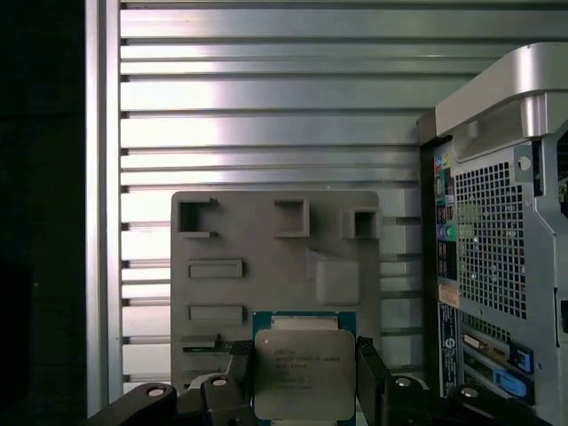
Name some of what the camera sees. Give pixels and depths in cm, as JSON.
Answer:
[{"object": "cpu", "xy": [303, 373], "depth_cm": 14.8}, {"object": "grey holder tray", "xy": [267, 240], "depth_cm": 36.9}]

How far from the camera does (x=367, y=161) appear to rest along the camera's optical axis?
0.381 m

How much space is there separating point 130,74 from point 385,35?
28.2 centimetres

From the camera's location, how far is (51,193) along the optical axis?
119.8cm

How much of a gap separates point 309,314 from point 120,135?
311 mm

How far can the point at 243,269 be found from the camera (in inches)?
14.44

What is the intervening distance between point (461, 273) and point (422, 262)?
0.053 metres

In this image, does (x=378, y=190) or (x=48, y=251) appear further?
(x=48, y=251)

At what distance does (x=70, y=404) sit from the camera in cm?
117.7

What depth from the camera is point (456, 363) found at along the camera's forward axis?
1.179 ft

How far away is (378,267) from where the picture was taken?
1.224 ft

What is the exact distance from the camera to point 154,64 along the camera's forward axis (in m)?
0.378

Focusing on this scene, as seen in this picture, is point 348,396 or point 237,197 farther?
point 237,197

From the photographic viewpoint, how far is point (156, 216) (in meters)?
0.373

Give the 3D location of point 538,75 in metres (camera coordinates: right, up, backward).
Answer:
(0.158, 0.087, -0.214)

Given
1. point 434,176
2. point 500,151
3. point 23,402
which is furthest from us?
point 23,402

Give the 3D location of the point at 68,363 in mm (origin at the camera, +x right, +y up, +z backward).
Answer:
(-722, -497, -1178)

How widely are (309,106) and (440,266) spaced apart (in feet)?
0.706
